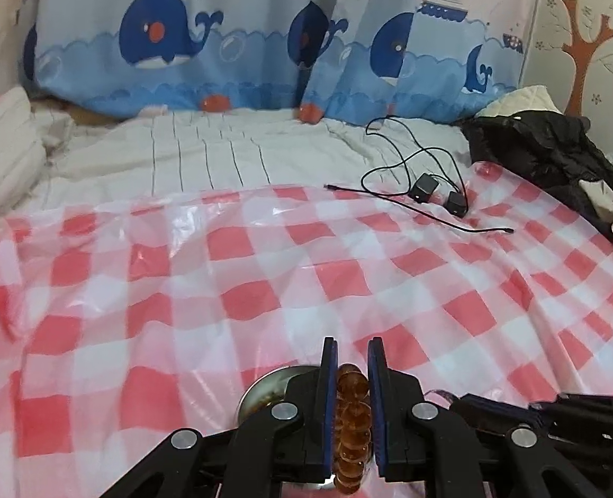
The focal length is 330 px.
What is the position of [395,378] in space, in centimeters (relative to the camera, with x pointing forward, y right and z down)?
(9.5, 2.7, 4.1)

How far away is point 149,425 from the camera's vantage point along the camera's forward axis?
7.10 inches

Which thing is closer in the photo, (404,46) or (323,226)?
(323,226)

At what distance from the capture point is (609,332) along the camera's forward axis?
29.2 centimetres

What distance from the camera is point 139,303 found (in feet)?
1.01

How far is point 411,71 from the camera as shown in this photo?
2.877 ft

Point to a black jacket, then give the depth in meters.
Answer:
(535, 148), 0.607 meters

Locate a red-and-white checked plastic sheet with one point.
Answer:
[244, 265]

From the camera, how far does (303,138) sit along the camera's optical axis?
73.5cm

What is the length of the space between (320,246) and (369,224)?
10.5cm

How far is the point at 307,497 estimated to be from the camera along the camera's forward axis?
17.8 centimetres

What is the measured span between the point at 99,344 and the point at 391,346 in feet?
0.91

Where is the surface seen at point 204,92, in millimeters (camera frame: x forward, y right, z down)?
(807, -295, -434)

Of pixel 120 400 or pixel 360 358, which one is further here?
pixel 360 358

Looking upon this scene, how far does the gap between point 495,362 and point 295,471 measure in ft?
0.91

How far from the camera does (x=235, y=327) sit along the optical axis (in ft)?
0.96

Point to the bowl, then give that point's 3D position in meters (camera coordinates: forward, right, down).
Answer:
(258, 387), at (0.214, -0.036, 0.096)

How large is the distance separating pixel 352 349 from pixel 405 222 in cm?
28.0

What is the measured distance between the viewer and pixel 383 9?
2.301ft

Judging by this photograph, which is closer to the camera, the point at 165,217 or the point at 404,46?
the point at 165,217
